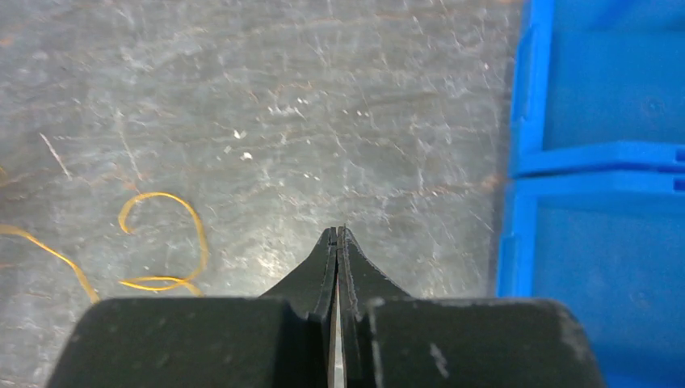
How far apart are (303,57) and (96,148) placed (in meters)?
0.249

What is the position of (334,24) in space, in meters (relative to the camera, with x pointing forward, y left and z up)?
(0.345, 0.006, 0.169)

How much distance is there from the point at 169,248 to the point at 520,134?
13.26 inches

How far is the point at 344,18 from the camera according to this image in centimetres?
34.4

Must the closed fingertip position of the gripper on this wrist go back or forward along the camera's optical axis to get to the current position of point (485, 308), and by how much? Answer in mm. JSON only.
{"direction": "back", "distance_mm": 116}

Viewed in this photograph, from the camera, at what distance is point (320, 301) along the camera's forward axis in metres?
0.077

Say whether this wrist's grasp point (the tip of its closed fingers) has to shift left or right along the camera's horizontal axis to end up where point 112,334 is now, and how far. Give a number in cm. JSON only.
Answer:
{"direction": "left", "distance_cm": 2.0}

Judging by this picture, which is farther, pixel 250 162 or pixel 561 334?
pixel 250 162

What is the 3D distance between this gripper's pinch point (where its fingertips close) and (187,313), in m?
0.117

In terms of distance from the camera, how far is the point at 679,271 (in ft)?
0.890

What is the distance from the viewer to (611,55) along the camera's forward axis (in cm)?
29.3

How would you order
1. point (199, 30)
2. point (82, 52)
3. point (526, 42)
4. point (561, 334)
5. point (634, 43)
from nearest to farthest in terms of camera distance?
point (561, 334), point (526, 42), point (634, 43), point (199, 30), point (82, 52)

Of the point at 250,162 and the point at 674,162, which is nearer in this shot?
the point at 674,162

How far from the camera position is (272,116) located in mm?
348

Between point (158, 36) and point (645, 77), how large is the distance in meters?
0.469

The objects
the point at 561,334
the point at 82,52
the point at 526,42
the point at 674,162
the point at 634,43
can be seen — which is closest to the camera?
the point at 561,334

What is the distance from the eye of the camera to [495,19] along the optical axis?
31.8cm

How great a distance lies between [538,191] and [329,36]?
239 millimetres

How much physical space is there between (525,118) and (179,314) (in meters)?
0.275

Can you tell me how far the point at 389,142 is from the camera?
0.325m

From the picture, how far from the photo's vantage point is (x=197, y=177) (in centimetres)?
35.6

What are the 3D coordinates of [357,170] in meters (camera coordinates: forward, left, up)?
(0.327, -0.016, 0.023)

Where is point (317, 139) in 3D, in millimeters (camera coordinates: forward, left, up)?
(337, 22, 53)

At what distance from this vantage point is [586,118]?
0.961 feet

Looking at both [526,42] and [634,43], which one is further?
[634,43]

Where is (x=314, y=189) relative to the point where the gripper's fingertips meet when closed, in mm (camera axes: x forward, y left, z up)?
(184, 24, 22)

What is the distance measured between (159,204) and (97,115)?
0.131 m
